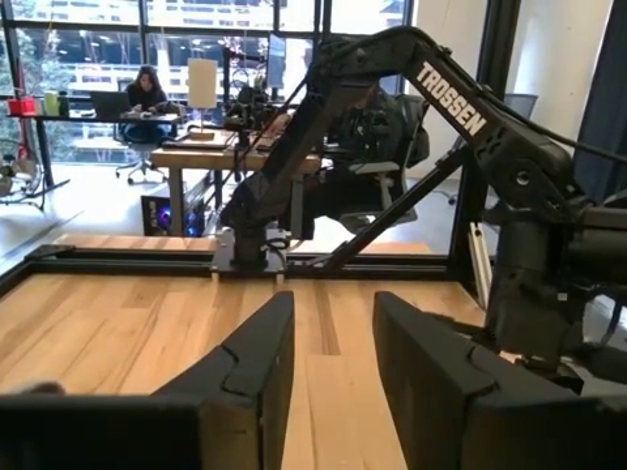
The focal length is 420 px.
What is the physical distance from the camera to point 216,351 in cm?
7.2

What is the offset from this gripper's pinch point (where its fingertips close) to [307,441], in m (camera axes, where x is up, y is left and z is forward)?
(-0.174, 0.012, 0.283)

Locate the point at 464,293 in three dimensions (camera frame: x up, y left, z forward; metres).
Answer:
(-0.096, -0.248, 0.704)

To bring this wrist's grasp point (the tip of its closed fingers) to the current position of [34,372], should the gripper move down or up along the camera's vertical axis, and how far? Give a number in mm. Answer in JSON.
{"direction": "down", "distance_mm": 135}

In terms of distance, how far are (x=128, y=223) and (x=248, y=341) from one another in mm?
3520

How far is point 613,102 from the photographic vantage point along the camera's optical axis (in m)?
2.507

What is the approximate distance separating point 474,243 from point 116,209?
3.464 meters

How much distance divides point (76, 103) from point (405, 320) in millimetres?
4263

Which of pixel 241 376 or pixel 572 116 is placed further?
pixel 572 116

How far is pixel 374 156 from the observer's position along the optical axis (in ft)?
6.865

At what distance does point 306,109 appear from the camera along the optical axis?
0.540 meters

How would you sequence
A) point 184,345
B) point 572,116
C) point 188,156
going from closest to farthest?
1. point 184,345
2. point 188,156
3. point 572,116

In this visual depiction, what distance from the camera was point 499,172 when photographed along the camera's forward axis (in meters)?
0.396

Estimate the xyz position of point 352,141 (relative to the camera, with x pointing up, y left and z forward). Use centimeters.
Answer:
(45.2, -18.4, 206.3)

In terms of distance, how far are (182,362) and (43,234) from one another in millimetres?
3150

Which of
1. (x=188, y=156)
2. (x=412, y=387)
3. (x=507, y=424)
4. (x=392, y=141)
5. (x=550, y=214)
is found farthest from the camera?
(x=392, y=141)

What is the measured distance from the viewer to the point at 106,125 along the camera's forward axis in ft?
12.435

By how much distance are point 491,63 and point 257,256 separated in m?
0.463

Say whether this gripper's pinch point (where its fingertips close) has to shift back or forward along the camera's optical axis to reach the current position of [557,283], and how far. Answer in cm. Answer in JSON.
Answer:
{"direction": "forward", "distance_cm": 27.2}

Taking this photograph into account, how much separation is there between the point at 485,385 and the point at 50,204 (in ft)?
14.153

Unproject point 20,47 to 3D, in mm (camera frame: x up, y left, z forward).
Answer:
(1782, 2787, 3893)

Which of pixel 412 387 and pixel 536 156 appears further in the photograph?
pixel 536 156

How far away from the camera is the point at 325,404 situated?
17.46 inches

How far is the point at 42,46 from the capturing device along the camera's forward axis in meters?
3.902

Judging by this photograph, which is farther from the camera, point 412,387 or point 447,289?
point 447,289

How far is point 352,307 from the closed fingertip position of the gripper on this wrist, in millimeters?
543

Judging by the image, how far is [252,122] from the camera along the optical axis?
178.6cm
